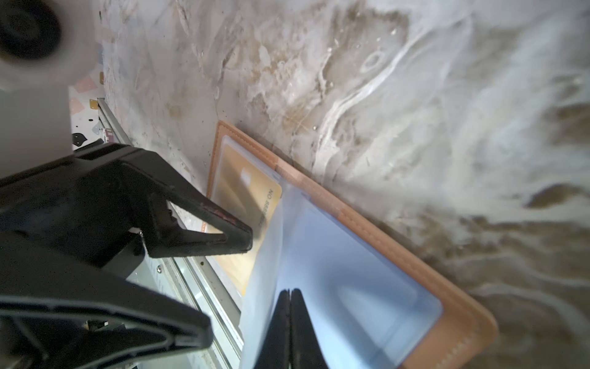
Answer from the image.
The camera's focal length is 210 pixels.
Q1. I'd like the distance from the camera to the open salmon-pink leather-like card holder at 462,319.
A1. 0.07 meters

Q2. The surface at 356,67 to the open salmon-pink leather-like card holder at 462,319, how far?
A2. 0.09 meters

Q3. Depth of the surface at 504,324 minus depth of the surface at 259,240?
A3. -0.06 meters

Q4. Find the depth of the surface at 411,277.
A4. 0.08 meters

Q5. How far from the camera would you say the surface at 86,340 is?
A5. 0.08 meters

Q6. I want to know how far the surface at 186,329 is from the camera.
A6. 0.07 meters

